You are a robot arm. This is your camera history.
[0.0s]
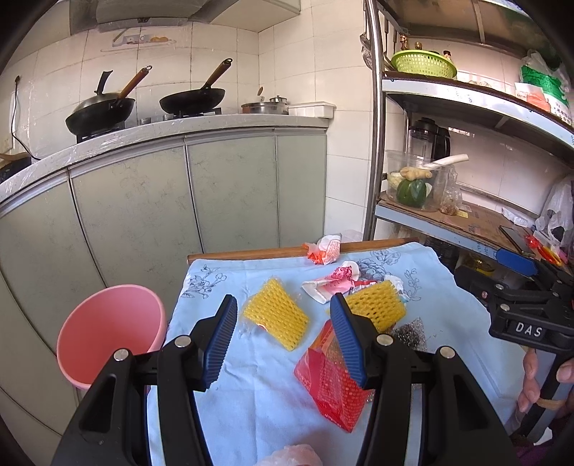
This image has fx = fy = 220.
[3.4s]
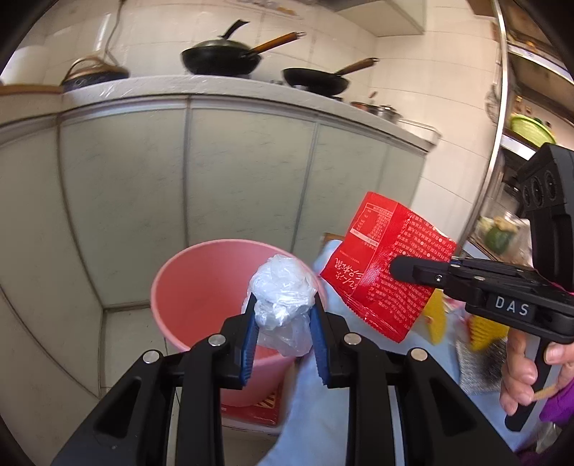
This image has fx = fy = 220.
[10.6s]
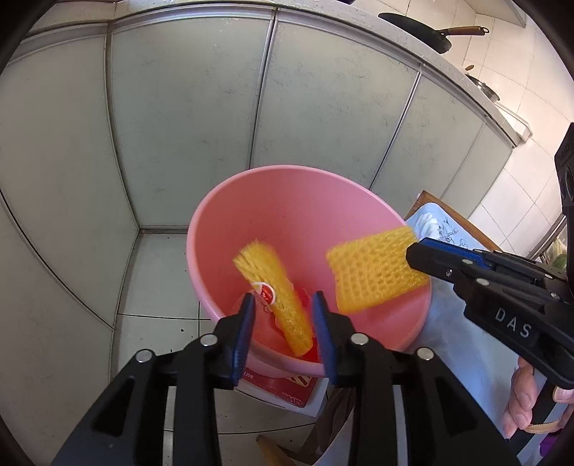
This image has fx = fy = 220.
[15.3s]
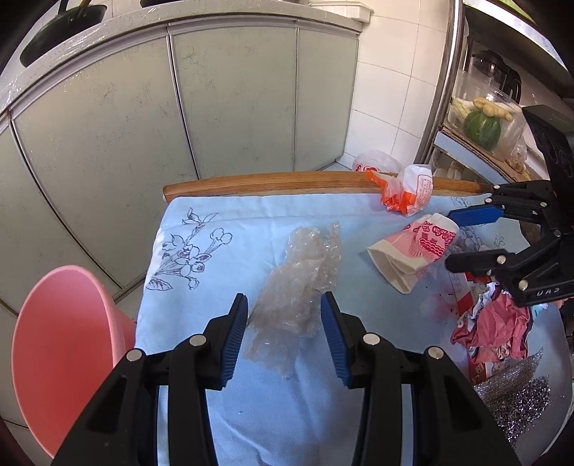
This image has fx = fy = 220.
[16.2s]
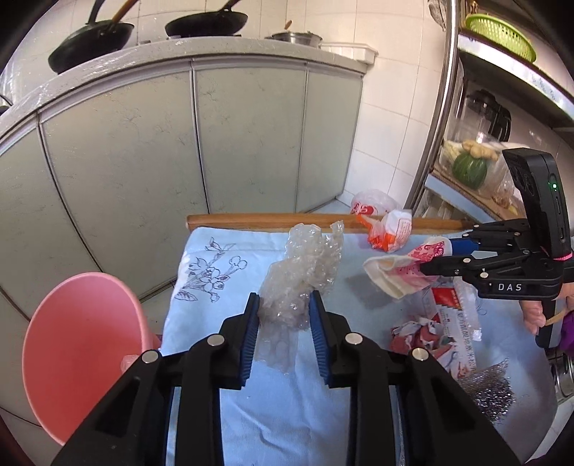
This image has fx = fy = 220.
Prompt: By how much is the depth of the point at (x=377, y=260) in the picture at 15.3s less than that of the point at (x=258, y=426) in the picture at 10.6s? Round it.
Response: 24 centimeters

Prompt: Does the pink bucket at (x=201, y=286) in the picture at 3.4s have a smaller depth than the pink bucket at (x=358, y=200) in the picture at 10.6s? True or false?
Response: False

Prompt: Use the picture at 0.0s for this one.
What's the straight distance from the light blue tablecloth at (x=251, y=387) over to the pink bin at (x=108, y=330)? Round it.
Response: 34 centimeters

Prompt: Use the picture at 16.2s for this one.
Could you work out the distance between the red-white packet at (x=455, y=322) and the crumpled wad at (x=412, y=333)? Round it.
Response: 6 centimeters

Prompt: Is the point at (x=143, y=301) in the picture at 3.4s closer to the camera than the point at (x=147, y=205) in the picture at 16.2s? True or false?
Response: False

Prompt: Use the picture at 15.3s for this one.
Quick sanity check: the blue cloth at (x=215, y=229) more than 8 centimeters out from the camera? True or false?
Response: True

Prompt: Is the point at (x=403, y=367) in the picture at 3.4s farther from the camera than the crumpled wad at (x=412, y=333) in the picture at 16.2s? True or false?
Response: False

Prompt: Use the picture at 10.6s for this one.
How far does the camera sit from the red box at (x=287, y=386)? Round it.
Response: 30 centimeters

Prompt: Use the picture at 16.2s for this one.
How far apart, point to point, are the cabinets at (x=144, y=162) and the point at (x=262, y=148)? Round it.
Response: 38 centimeters

